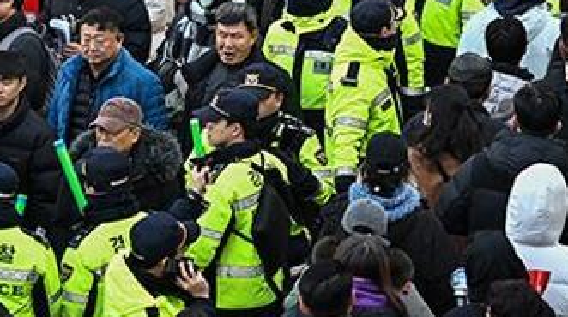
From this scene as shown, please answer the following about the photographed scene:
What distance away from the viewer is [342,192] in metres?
20.2

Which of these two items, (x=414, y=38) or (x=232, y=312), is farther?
(x=414, y=38)

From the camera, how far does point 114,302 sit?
1757 centimetres

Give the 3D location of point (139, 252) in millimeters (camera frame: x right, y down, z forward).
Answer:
(-544, 356, 17433)

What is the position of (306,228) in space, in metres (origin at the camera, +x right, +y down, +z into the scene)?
(0.09, 0.30, 19.65)

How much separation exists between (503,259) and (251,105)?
2540 millimetres

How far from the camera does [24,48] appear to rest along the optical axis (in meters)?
23.3

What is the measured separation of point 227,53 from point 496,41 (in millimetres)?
1836

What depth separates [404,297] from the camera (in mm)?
16921

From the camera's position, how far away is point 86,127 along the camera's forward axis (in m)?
22.2

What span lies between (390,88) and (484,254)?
500 centimetres

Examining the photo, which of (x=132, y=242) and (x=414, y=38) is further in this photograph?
(x=414, y=38)

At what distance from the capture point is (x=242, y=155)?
18.8m

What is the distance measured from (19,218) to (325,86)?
4069 millimetres

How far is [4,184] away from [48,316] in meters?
0.56

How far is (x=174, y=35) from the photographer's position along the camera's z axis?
81.7 feet

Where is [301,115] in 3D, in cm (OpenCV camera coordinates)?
(8, -21, 2248)

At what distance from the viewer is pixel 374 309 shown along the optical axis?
16622 mm

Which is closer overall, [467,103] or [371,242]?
[371,242]

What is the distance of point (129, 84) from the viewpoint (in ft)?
73.1

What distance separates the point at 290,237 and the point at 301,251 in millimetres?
399
